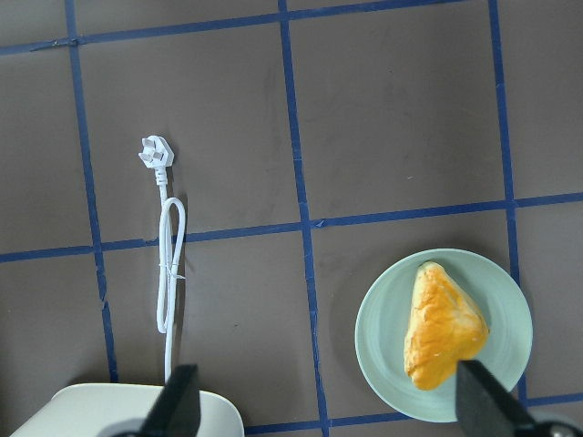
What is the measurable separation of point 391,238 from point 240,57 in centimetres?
26.8

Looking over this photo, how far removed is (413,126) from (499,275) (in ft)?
0.63

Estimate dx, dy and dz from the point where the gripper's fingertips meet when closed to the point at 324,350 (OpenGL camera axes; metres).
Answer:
(0.022, -0.098, -0.336)

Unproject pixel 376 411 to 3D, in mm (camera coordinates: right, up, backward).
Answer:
(95, -233, -499)

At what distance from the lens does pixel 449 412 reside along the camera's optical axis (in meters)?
0.48

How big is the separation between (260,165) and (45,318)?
1.033ft

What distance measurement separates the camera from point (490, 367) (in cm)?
48.4

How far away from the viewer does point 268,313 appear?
493 millimetres

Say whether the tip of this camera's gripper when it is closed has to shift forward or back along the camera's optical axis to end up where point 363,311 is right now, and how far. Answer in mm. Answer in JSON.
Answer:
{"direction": "forward", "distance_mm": 315}

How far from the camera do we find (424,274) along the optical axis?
18.10 inches

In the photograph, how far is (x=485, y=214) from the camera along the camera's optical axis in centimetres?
48.3

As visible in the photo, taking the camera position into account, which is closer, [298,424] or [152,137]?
[152,137]

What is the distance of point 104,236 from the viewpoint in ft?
1.61

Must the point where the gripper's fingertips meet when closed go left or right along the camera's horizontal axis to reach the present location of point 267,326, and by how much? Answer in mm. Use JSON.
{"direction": "left", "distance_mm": 45}

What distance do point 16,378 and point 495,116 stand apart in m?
0.64

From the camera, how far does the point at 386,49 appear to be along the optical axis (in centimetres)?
47.2

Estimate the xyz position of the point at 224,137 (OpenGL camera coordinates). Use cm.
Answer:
(-8.3, 9.0, -48.1)

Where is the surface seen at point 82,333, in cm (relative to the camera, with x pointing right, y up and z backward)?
(-25.5, -14.0, -49.9)

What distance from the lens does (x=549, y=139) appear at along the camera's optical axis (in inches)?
18.74

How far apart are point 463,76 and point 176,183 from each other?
347mm

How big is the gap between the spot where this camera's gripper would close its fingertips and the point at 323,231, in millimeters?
330

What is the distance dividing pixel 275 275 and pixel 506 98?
33.0 centimetres

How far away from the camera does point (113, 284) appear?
0.49m
